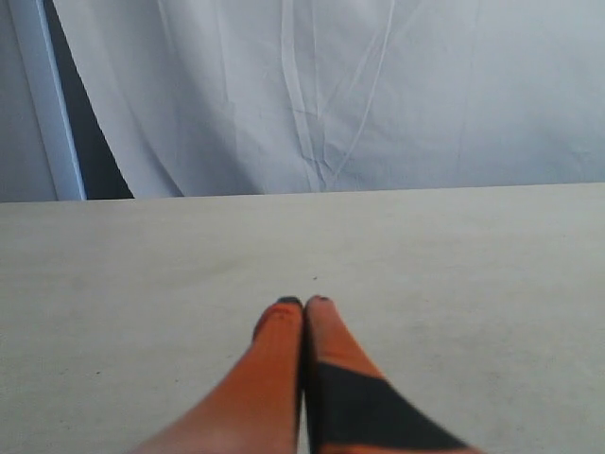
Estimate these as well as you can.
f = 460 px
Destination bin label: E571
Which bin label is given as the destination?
E571
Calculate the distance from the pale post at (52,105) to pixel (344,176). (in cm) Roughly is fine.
~51 centimetres.
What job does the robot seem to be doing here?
No clear task; the table is empty.
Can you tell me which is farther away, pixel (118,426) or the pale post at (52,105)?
The pale post at (52,105).
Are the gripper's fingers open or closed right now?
Closed, or very nearly so.
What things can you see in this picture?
A bare pale tabletop, a whitish sheet hanging behind it, a pale upright post at the left, and orange and black gripper fingers.
